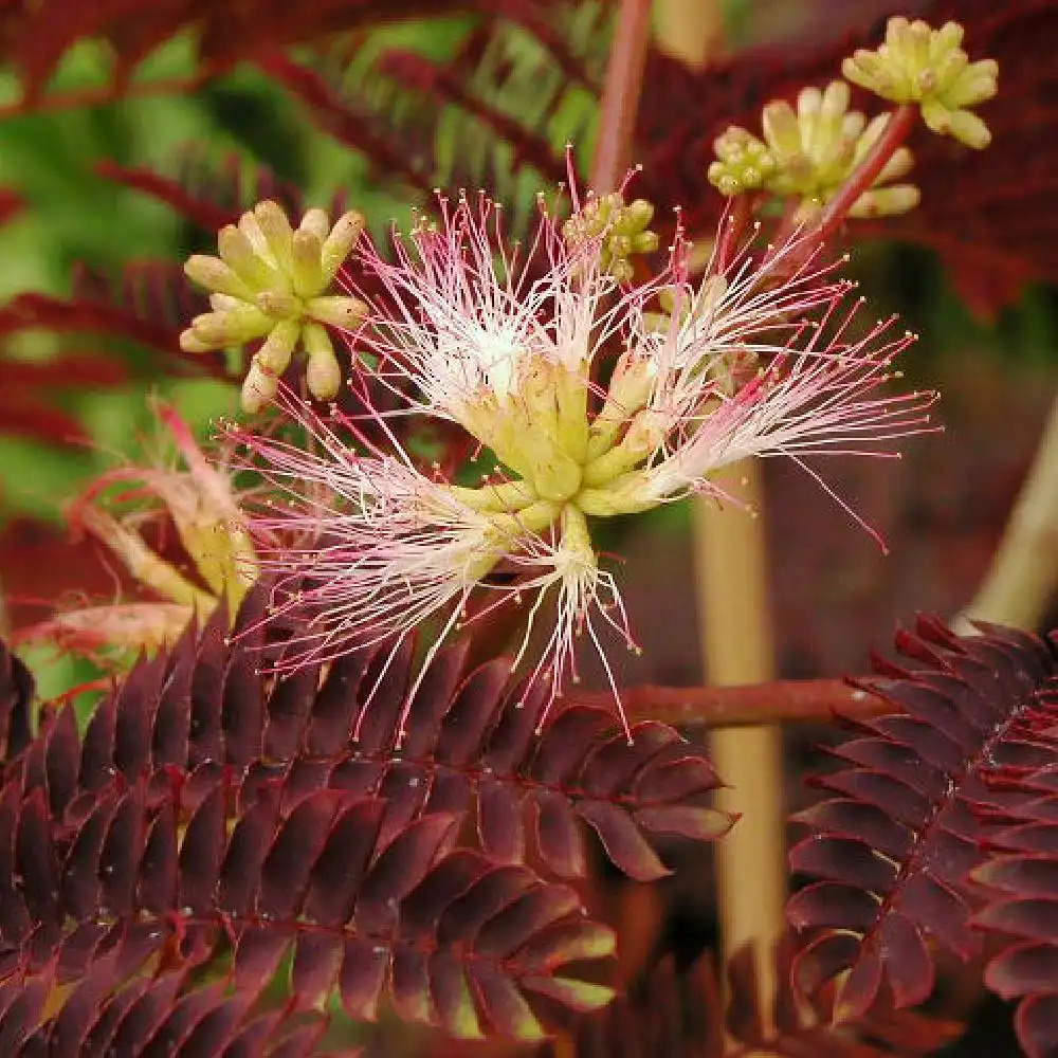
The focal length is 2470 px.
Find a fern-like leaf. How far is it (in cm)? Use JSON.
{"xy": [434, 755], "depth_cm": 20.0}
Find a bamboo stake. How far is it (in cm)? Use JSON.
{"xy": [744, 745], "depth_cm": 30.8}
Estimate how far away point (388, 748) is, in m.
0.201
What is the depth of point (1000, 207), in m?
0.278
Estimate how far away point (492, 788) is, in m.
0.199
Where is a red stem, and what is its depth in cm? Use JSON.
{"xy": [745, 701], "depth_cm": 21.2}
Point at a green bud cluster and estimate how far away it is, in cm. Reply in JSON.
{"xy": [277, 296], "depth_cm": 20.5}
